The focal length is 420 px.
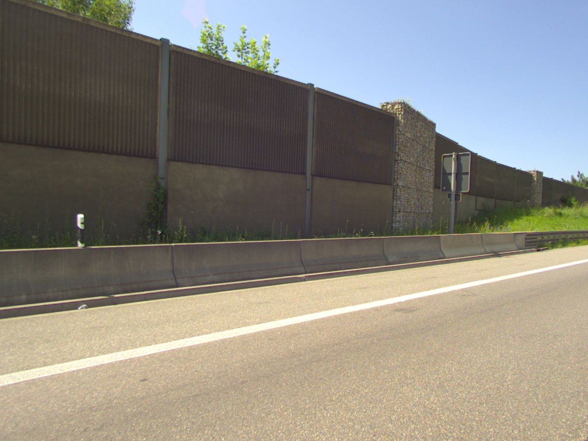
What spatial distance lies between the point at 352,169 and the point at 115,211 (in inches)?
332

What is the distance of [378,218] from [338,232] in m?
3.17

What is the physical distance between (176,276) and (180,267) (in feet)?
0.80

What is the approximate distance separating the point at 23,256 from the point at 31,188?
87.3 inches

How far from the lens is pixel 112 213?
928cm

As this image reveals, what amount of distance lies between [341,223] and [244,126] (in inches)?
197

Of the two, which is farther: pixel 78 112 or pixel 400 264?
pixel 400 264

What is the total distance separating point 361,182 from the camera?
50.7ft

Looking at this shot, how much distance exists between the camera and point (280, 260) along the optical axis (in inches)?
400

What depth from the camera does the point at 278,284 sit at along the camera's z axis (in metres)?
9.38

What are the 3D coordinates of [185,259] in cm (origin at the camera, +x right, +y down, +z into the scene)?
(-221, 76, 851)

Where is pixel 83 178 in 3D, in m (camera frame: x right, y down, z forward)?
(-4.56, -0.88, 8.95)

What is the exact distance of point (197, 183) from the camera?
10.8m

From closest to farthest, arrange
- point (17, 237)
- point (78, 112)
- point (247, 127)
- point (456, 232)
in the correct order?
point (17, 237) < point (78, 112) < point (247, 127) < point (456, 232)

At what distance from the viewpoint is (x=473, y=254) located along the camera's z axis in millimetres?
16314

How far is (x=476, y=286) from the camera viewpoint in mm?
9394

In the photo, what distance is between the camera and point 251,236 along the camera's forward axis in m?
11.6

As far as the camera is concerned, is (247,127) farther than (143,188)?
Yes

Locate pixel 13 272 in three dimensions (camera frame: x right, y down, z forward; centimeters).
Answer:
(-444, 79, 652)

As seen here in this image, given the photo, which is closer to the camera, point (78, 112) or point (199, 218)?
point (78, 112)

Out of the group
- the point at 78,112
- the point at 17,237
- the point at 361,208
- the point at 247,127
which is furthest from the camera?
the point at 361,208

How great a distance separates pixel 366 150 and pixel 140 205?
8792 millimetres

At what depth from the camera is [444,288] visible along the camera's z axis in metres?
9.03
